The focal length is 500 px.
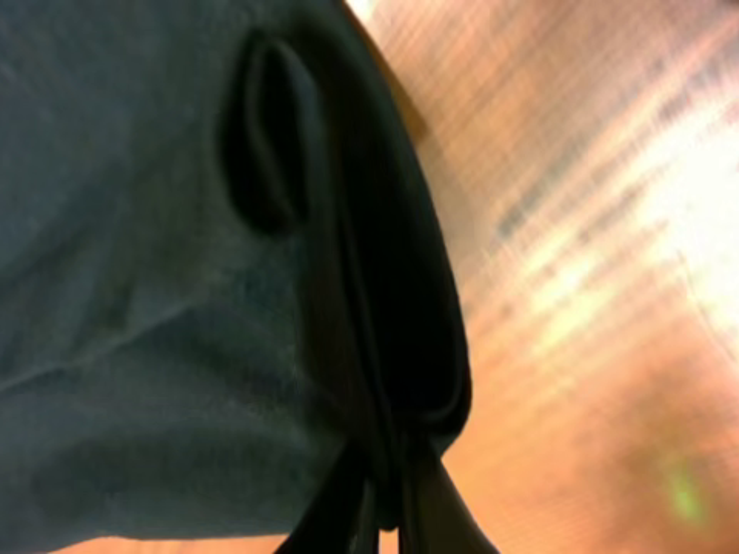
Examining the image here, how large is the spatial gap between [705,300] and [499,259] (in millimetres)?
59

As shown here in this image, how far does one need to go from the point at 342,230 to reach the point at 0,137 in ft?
0.332

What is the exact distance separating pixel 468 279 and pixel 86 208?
11.8 cm

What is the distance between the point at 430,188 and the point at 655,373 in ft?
0.312

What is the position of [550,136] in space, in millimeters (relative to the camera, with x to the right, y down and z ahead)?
(43, -33, 117)

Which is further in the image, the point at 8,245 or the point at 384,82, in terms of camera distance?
the point at 8,245

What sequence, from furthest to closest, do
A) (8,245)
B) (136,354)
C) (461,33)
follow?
1. (136,354)
2. (8,245)
3. (461,33)

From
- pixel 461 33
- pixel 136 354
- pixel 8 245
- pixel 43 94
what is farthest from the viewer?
pixel 136 354

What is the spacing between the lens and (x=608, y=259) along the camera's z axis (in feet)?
0.438

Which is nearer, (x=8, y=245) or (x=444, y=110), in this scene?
(x=444, y=110)

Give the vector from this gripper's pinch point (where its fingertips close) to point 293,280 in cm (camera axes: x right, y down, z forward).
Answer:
(-2.7, -3.3, 6.2)

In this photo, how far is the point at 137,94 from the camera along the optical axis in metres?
0.128

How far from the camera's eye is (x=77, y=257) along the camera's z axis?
168mm

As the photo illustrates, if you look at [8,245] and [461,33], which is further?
[8,245]

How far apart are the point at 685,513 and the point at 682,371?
0.277 feet

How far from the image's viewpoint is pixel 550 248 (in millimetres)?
135

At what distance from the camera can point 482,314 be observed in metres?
0.154

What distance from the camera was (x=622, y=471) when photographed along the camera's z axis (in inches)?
7.39

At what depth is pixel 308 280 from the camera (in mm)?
155

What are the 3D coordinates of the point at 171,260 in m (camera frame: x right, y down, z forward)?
(-0.063, -0.005, 0.162)

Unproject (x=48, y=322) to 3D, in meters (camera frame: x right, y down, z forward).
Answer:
(-0.121, 0.017, 0.191)

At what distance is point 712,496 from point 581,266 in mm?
125

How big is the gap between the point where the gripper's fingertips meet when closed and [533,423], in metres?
0.105

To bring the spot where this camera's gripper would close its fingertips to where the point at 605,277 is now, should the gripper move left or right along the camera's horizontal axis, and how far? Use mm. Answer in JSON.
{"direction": "right", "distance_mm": 63}

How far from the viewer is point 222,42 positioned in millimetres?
116

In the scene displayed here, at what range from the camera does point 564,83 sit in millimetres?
109

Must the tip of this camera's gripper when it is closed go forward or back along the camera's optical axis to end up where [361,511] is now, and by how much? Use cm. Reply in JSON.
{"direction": "back", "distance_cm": 3.1}
